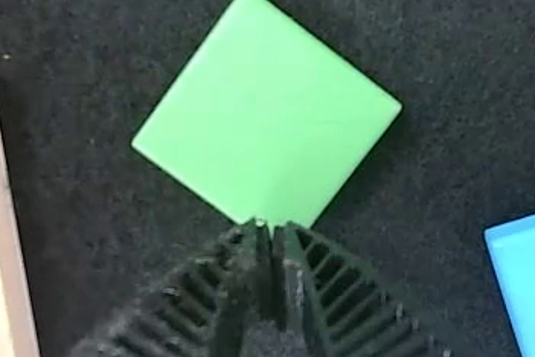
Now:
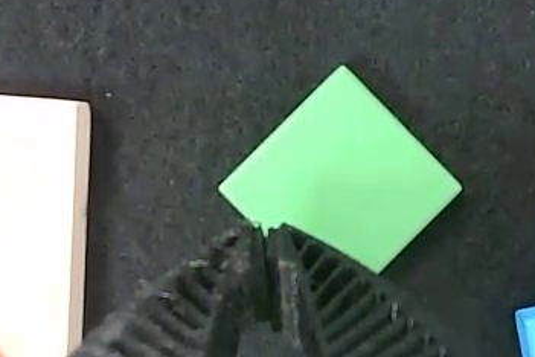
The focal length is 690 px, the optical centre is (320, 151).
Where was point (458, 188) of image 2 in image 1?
[397, 107]
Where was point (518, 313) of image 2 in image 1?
[489, 232]
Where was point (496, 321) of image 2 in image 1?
[465, 243]
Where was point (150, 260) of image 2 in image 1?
[83, 225]
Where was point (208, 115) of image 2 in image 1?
[115, 63]
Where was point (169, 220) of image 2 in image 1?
[97, 182]
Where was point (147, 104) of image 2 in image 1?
[47, 61]
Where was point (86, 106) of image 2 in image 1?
out of view
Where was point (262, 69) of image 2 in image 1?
[165, 2]
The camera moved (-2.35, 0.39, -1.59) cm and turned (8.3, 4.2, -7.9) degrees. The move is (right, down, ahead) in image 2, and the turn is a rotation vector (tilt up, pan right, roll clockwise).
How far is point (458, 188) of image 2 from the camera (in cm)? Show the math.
Same point in image 1: (397, 107)
Lens distortion: small
With the camera's turn undone = (397, 107) rotated by (-8.3, -4.2, 7.9) degrees = (345, 214)
Disparity in x = 345 − 458 = -113 px
Pixels from centre = 345 − 320 = 25 px
Depth = (focal length × move right − pixels from centre × move ahead) ÷ disparity = (690 × (-2.35) − 25 × (-1.59)) ÷ (-113) = (-1621.5 − (-39.75)) ÷ (-113) = -1581.75 ÷ (-113) = 14.0 cm
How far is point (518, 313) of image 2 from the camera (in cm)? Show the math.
Same point in image 1: (489, 232)
Lens distortion: small
With the camera's turn undone = (489, 232) rotated by (-8.3, -4.2, 7.9) degrees = (421, 353)
Disparity in x = 421 − 518 = -97 px
Pixels from centre = 421 − 320 = 101 px
Depth = (focal length × move right − pixels from centre × move ahead) ÷ disparity = (690 × (-2.35) − 101 × (-1.59)) ÷ (-97) = (-1621.5 − (-160.59)) ÷ (-97) = -1460.91 ÷ (-97) = 15.1 cm
